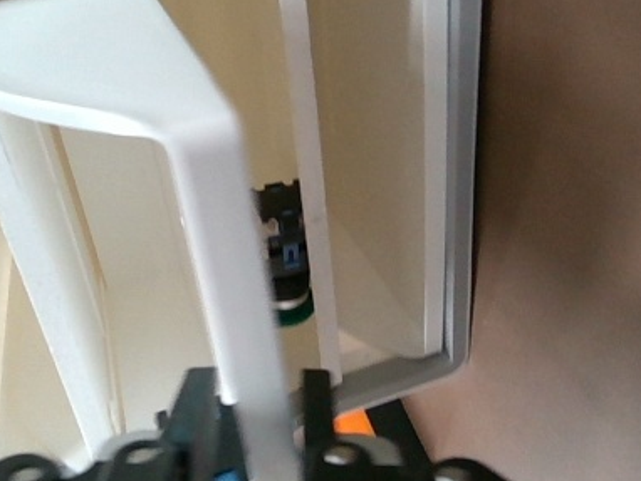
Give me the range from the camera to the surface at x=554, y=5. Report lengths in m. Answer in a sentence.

The range from the camera to the surface at x=554, y=5 is 0.255 m.

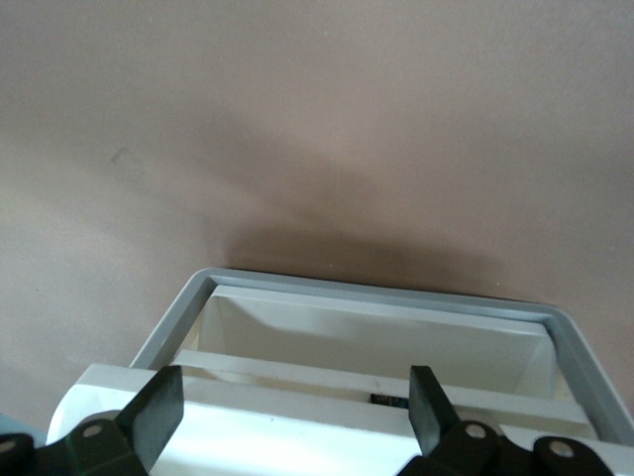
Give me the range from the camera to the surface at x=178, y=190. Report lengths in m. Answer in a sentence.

The range from the camera to the surface at x=178, y=190 is 0.291 m.

